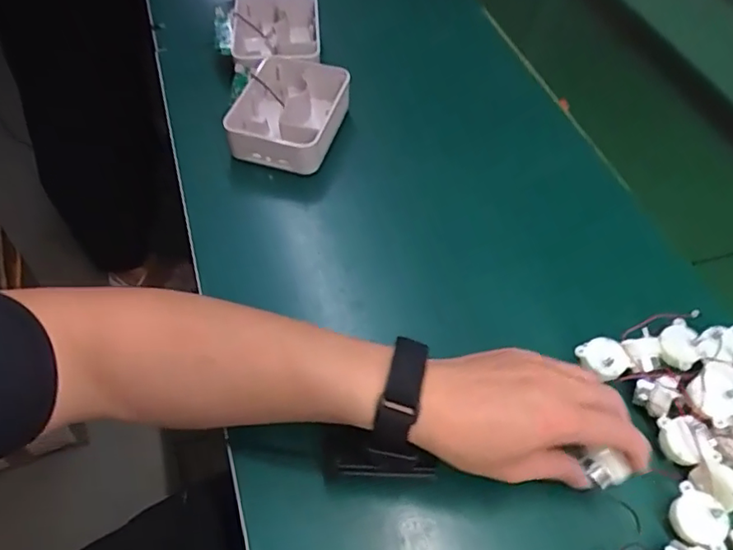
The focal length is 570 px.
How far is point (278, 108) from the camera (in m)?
0.575
